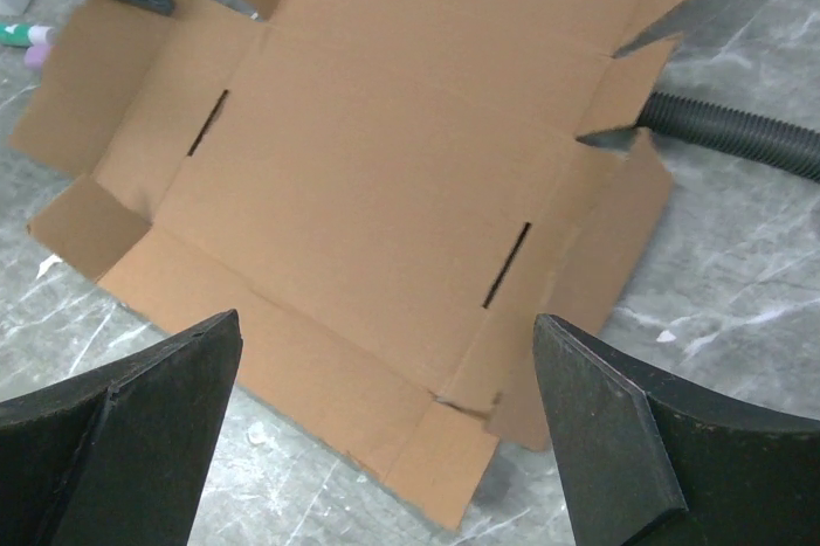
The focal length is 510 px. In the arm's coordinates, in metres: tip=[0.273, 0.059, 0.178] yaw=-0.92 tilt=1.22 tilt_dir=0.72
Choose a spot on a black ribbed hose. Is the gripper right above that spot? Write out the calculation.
Black ribbed hose: pixel (752, 137)
Spot straight below the gripper: (451, 385)
Offset right in the image ≈ 0.186 m
Offset up in the image ≈ 0.139 m
Image right, in the arm's axes = (cos(yaw), sin(yaw)) = (cos(-0.92), sin(-0.92)) = (0.606, -0.796)
Image up, in the arm's axes = (-sin(yaw), cos(yaw)) = (0.796, 0.606)
Move = offset right × image right + offset up × image up = 0.186 × (0.606, -0.796) + 0.139 × (0.796, 0.606) = (0.223, -0.064) m
Goal = tip + move = (0.273, 0.059) + (0.223, -0.064) = (0.496, -0.005) m
Length of the move = √(0.223² + (-0.064)²) = 0.232 m
Lined up (within 0.02 m)? 0.232 ≥ 0.02, so no
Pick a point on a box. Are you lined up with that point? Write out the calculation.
Box: pixel (343, 182)
Spot straight below the gripper: (451, 385)
Offset right in the image ≈ -0.071 m
Offset up in the image ≈ 0.141 m
Image right, in the arm's axes = (cos(yaw), sin(yaw)) = (cos(-0.92), sin(-0.92)) = (0.606, -0.796)
Image up, in the arm's axes = (-sin(yaw), cos(yaw)) = (0.796, 0.606)
Move = offset right × image right + offset up × image up = -0.071 × (0.606, -0.796) + 0.141 × (0.796, 0.606) = (0.069, 0.142) m
Goal = tip + move = (0.273, 0.059) + (0.069, 0.142) = (0.342, 0.201) m
Length of the move = √(0.069² + 0.142²) = 0.158 m
Lined up (within 0.02 m)? 0.158 ≥ 0.02, so no
